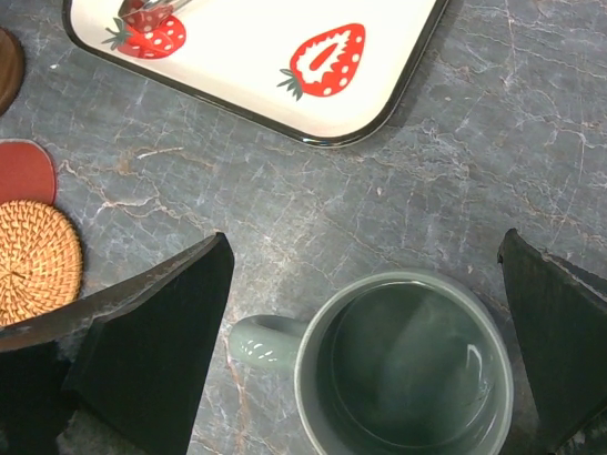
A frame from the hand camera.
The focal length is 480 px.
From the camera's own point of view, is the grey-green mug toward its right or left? right
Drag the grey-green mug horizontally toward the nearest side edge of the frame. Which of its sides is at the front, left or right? right
